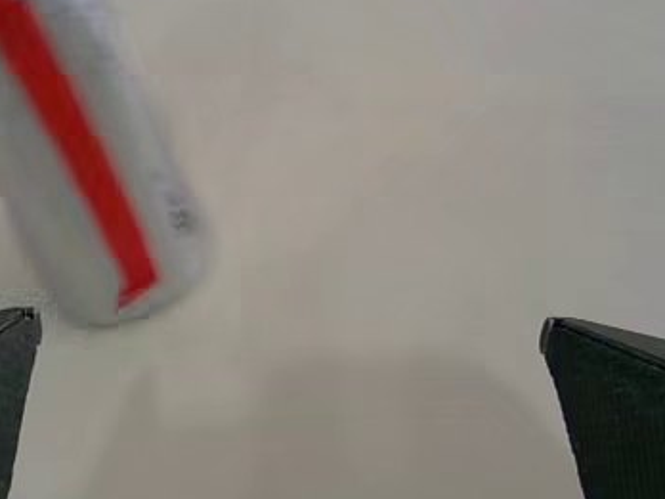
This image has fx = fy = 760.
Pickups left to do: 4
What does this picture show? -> A silvery, rounded object with a red stripe lies at the upper left of a plain pale surface, with two dark gripper fingers at the lower edges.
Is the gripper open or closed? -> The gripper is open.
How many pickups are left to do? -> There are 4 pickups left to do.
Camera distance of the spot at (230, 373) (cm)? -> 16.8 centimetres
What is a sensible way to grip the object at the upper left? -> Gently, around its sides
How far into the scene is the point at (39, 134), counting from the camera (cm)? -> 14.6 centimetres
